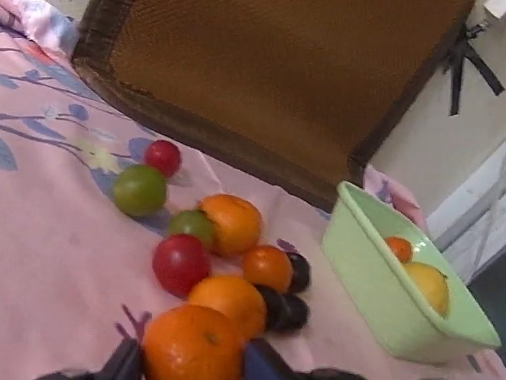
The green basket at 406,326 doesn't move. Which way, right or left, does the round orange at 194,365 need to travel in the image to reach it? Right
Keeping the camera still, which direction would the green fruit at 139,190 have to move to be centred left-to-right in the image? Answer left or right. Right
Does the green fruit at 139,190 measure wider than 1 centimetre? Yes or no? Yes
